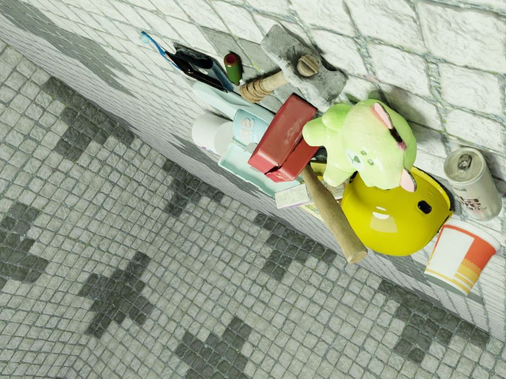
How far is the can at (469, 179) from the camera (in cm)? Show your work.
Opposite edges: (457, 148), (489, 221)
Actual span ~ 11.0 cm
Apparent span = sqrt((489 - 457)**2 + (221 - 148)**2) = 80 px
Focal length ~ 480 px
Distance from the camera = focal length * actual span / apparent span = 480 * 11.0 / 80 = 66.0 cm
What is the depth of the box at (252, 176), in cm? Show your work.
Opposite edges: (228, 145), (297, 185)
Actual span ~ 18.4 cm
Apparent span = sqrt((297 - 228)**2 + (185 - 145)**2) = 80 px
Distance from the camera = focal length * actual span / apparent span = 480 * 18.4 / 80 = 110.4 cm
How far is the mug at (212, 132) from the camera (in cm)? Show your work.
Opposite edges: (193, 123), (232, 141)
Actual span ~ 11.0 cm
Apparent span = sqrt((232 - 193)**2 + (141 - 123)**2) = 43 px
Distance from the camera = focal length * actual span / apparent span = 480 * 11.0 / 43 = 122.8 cm
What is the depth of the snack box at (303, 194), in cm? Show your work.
Opposite edges: (274, 198), (344, 186)
Actual span ~ 15.3 cm
Apparent span = sqrt((344 - 274)**2 + (198 - 186)**2) = 71 px
Distance from the camera = focal length * actual span / apparent span = 480 * 15.3 / 71 = 103.4 cm
